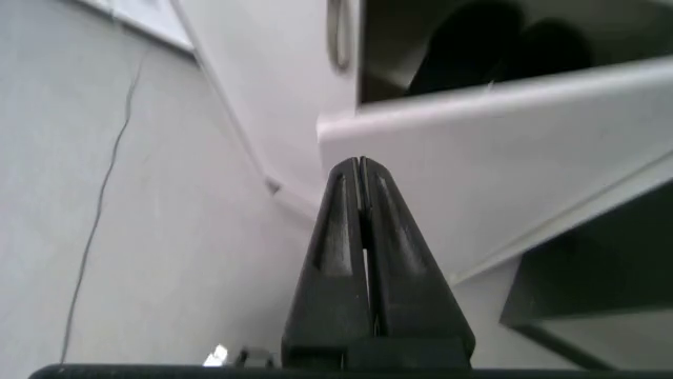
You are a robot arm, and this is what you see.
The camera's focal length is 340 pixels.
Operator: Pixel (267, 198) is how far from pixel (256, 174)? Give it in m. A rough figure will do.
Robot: Roughly 0.08 m in a straight line.
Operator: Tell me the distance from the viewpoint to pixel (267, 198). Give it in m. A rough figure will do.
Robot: About 1.01 m.
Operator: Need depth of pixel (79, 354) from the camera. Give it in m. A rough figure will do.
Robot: Estimated at 0.90 m.
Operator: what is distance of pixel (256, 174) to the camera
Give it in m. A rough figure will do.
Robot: About 1.03 m from the camera.
